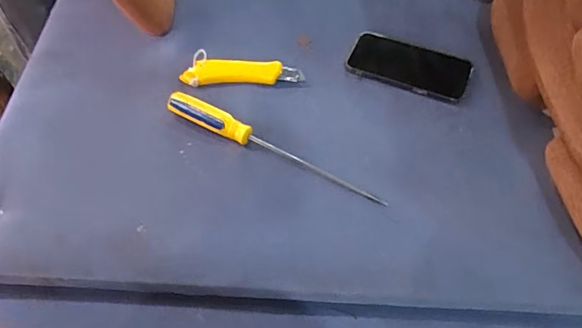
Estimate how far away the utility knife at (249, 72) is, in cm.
57.8
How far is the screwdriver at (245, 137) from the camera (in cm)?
51.2
